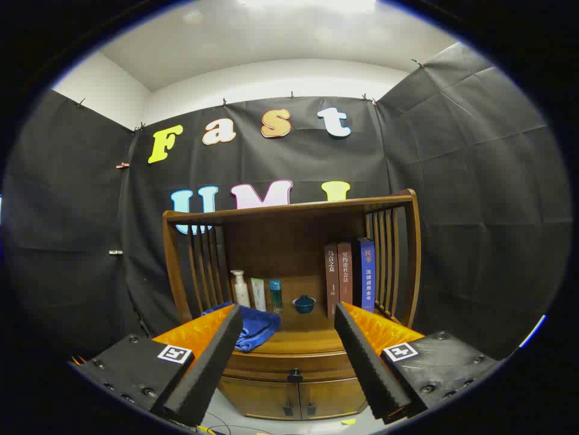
(1) Give me the range from the camera to the folded blue cloth at pixel 254,326. [centimetres] Round it.
Solution: Approx. 45cm.
(2) what's the real distance the folded blue cloth at pixel 254,326 to the small blue lidded bowl at pixel 304,303
[centimetres] Round it.
Solution: Approx. 22cm.
(3) Could you estimate how far the slatted wooden hutch at pixel 290,208 is from the camera? [centimetres] Round it.
Solution: Approx. 42cm.
